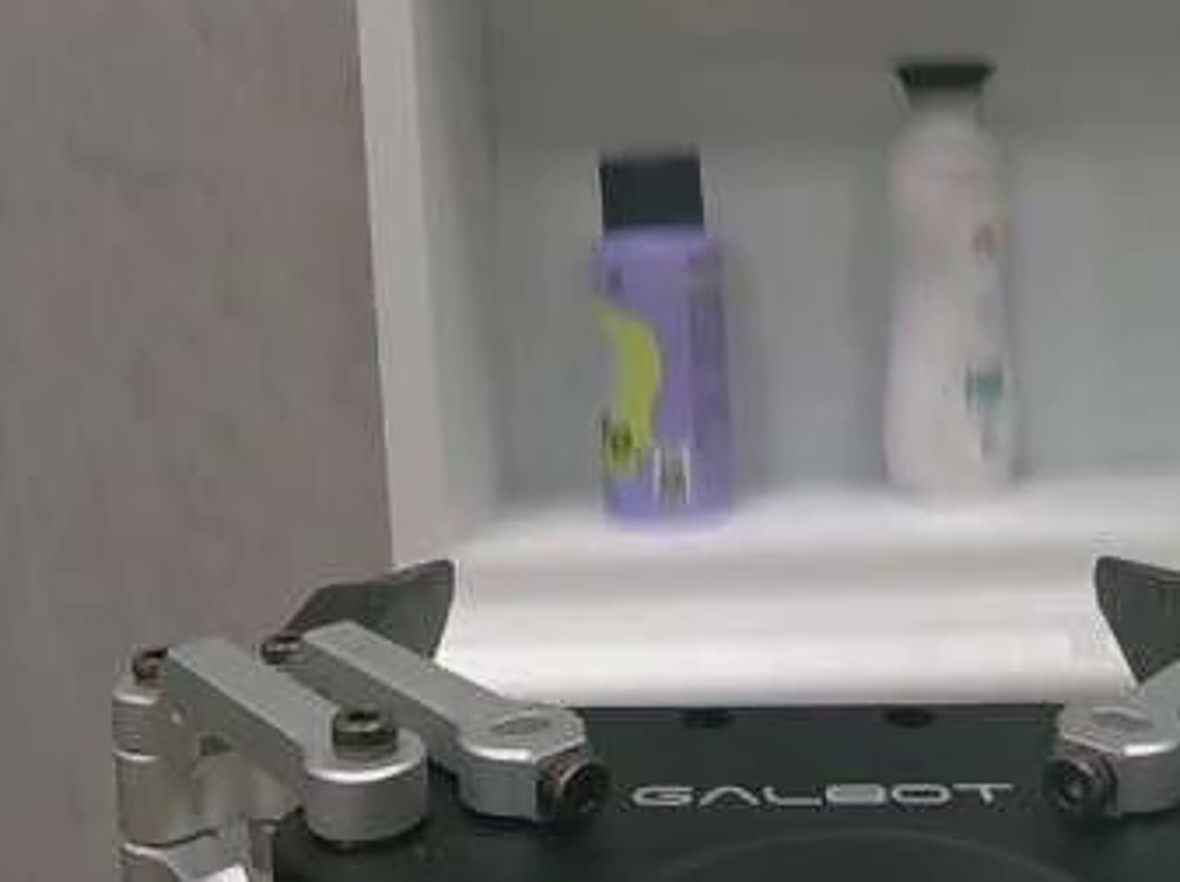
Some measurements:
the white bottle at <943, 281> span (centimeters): 14.2
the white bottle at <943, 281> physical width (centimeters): 3.7
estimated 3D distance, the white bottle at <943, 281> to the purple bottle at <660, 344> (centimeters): 9.5
